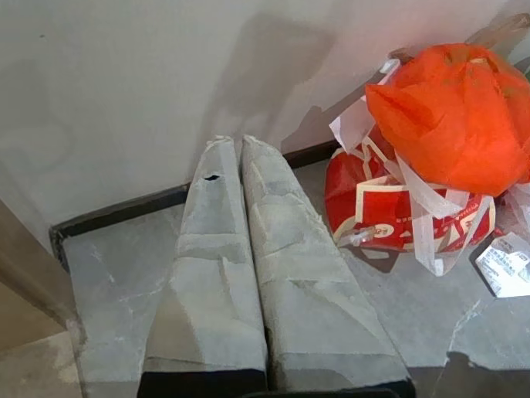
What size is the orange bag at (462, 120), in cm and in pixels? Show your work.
Actual span ≈ 19.4 cm
Edge pixels: (420, 53), (506, 189)
Span in pixels = √((506 - 420)² + (189 - 53)²) = 161 px
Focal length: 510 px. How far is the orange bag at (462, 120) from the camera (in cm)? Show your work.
Depth = focal length × actual span / span in pixels = 510 × 19.4 / 161 = 61.5 cm
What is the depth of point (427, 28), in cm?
65.9
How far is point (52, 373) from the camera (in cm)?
74.5
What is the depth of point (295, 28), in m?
0.574
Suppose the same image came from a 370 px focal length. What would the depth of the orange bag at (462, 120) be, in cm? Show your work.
Depth = focal length × actual span / span in pixels = 370 × 19.4 / 161 = 44.6 cm
